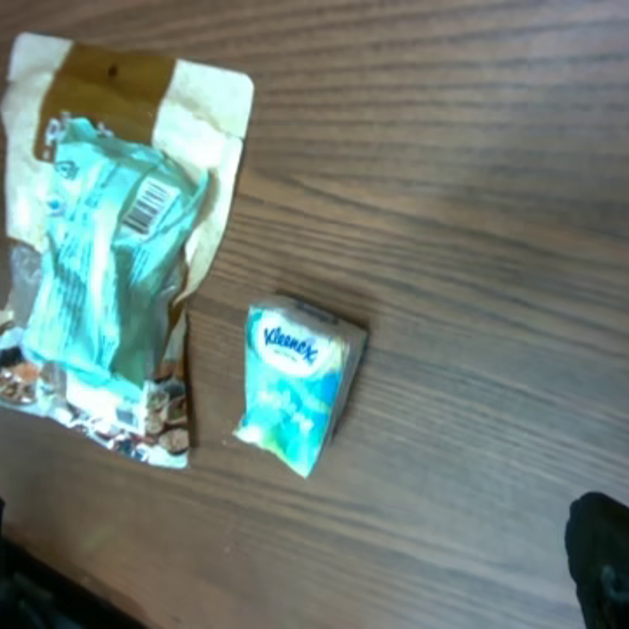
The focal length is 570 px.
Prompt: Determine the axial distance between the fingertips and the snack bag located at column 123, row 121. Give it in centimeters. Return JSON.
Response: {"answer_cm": 21.7}

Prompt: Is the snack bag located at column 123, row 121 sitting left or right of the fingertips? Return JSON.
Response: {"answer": "left"}

